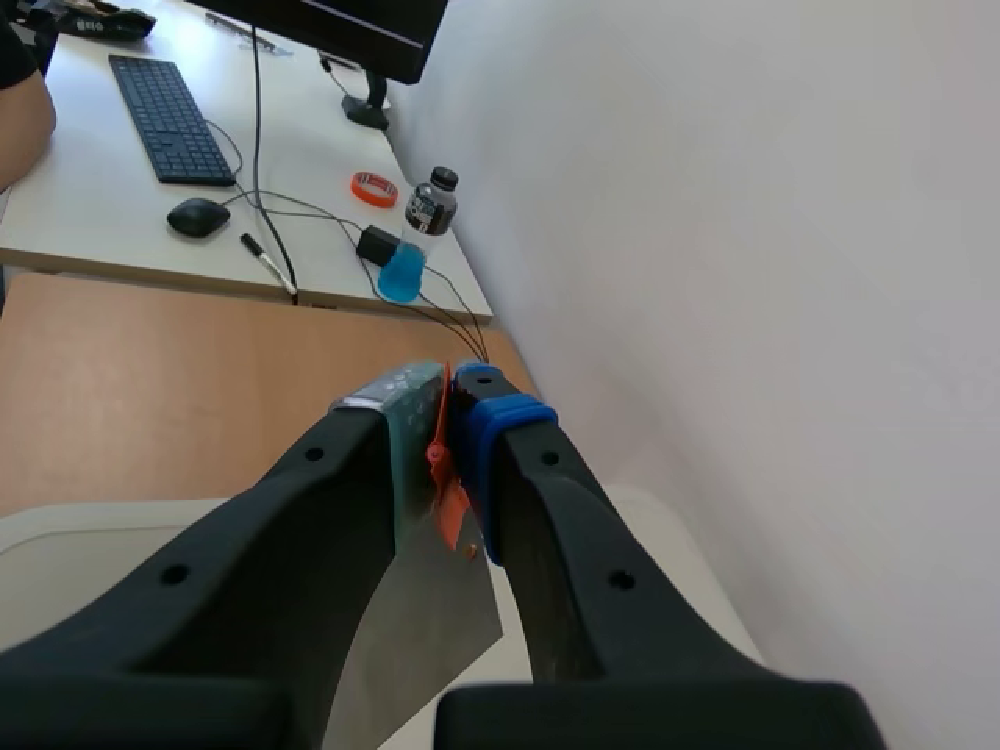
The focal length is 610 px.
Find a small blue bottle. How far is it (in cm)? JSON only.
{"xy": [432, 207], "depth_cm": 88.3}
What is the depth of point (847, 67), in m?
0.59
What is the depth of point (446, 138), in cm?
131.3
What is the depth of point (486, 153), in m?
1.17
